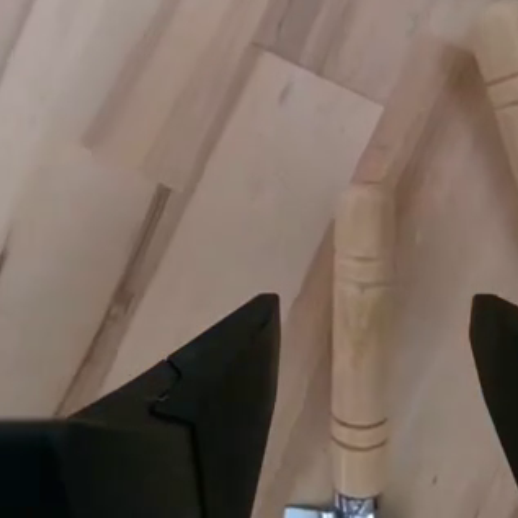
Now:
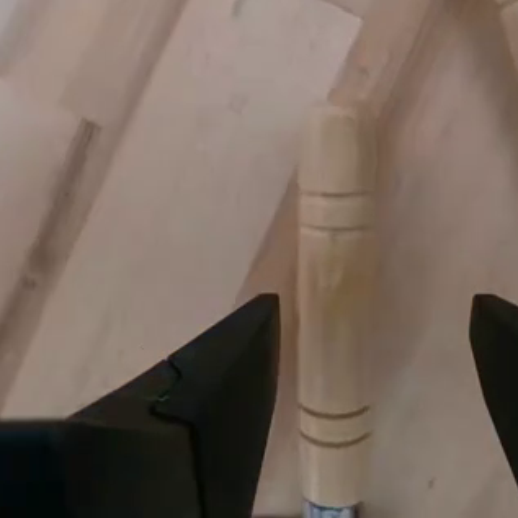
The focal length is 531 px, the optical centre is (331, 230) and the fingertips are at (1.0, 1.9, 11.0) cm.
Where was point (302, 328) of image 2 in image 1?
[336, 357]
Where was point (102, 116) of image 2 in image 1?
[173, 182]
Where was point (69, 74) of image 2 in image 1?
[148, 148]
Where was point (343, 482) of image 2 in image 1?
[366, 478]
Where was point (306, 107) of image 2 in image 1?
[338, 177]
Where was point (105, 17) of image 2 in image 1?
[176, 103]
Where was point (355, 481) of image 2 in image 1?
[375, 477]
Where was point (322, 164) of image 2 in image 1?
[353, 234]
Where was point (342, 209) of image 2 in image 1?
[369, 269]
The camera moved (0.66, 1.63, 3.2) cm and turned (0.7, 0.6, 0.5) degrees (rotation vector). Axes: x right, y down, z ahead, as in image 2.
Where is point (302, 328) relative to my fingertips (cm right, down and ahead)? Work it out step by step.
Same point in image 1: (336, 357)
Lens distortion: small
Without the rotation = (336, 357) rotated by (-0.7, -0.6, -0.5) degrees = (332, 364)
Parallax in y = 364 − 328 = 36 px
Pixels from centre = 364 − 230 = 134 px
Depth = (focal length × move down − pixels from centre × move ahead) ÷ parallax = (531 × 1.63 − 134 × 3.2) ÷ 36 = (865.53 − 428.8) ÷ 36 = 436.73 ÷ 36 = 12.1 cm
Right of the camera = (x − centre x) × depth ÷ focal length = (302 − 331) × 12.1 ÷ 531 = -0.7 cm
Down from the camera = (y − centre y) × depth ÷ focal length = (328 − 230) × 12.1 ÷ 531 = 2.2 cm
Offset = (right, down, depth) − fingertips = (-0.7, 2.2, 12.1) − (1.0, 1.9, 11.0) = (-1.7, 0.3, 1.1) cm
Between the fingers? maybe
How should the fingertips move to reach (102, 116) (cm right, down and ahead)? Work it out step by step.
Same point in image 1: (173, 182)
Lens distortion: small
Without the rotation = (173, 182) rotated by (-0.7, -0.6, -0.5) degrees = (167, 190)
Parallax in y = 190 − 116 = 74 px
Pixels from centre = 190 − 230 = -40 px
Depth = (focal length × move down − pixels from centre × move ahead) ÷ parallax = (531 × 1.63 − (-40) × 3.2) ÷ 74 = (865.53 − (-128)) ÷ 74 = 993.53 ÷ 74 = 13.4 cm
Right of the camera = (x − centre x) × depth ÷ focal length = (102 − 331) × 13.4 ÷ 531 = -5.8 cm
Down from the camera = (y − centre y) × depth ÷ focal length = (116 − 230) × 13.4 ÷ 531 = -2.9 cm
Offset = (right, down, depth) − fingertips = (-5.8, -2.9, 13.4) − (1.0, 1.9, 11.0) = (-6.8, -4.8, 2.4) cm
Between the fingers? no
